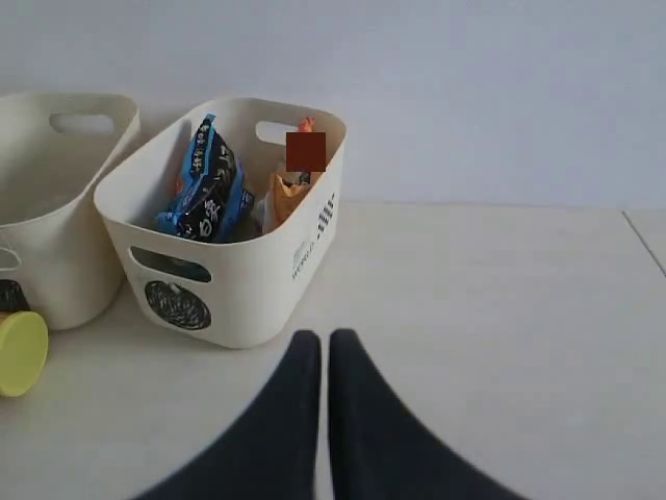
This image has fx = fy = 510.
true distance point x=18, y=215 to point x=216, y=272: 35.6 centimeters
measured depth of point x=646, y=321: 51.8 centimeters
point x=476, y=135 distance to camera: 60.6 centimeters
point x=613, y=268 compared to point x=216, y=272, nearer: point x=216, y=272
nearer the camera, point x=18, y=215 or point x=660, y=319: point x=660, y=319
point x=630, y=353 depth value: 48.7 centimeters
direct distance point x=613, y=268–point x=660, y=319: 7.6 centimeters
